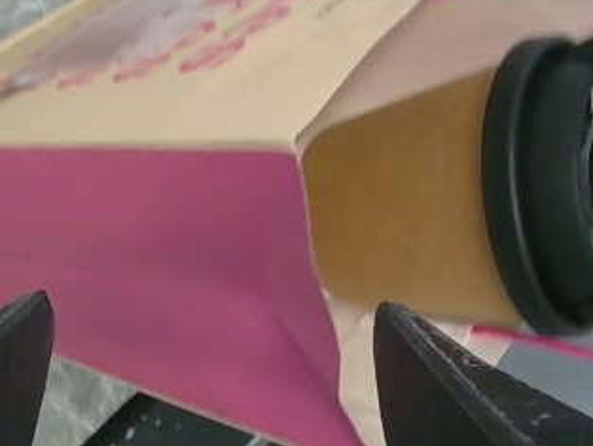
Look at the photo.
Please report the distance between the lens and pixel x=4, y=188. 24.7 cm.
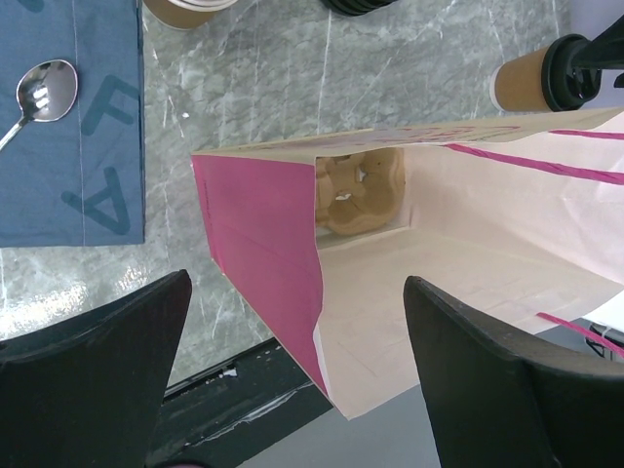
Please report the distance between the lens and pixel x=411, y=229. 41.5 cm.
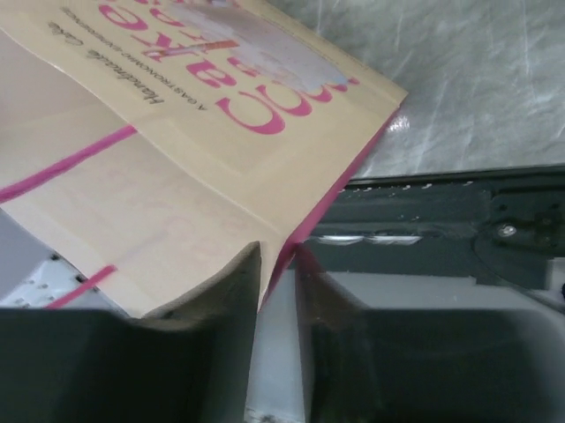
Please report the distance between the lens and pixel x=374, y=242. 41.1 cm.
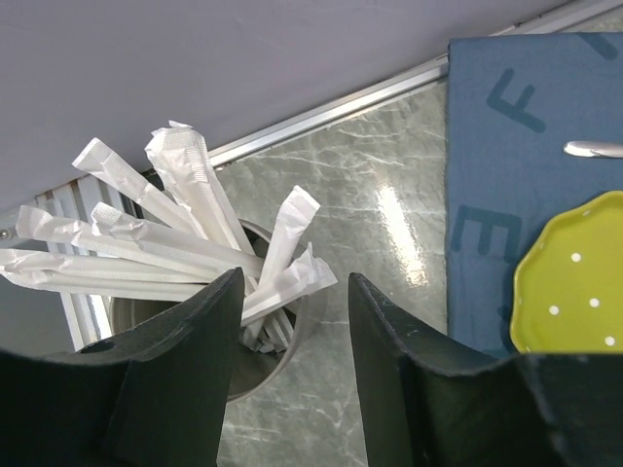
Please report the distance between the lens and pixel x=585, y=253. 31.5 cm.
